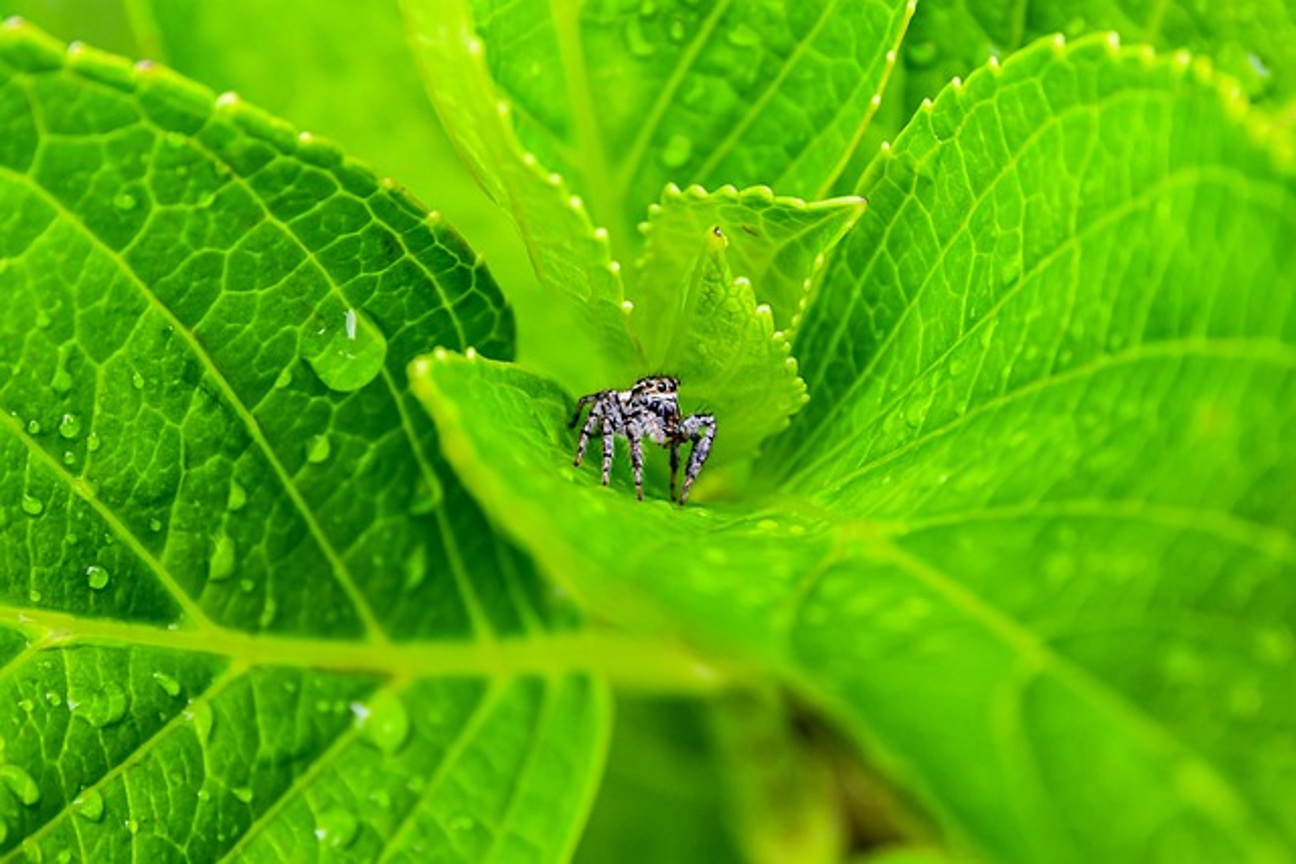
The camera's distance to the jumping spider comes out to 5 in.
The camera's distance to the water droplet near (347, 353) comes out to 5 in.
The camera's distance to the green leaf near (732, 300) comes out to 5 in.
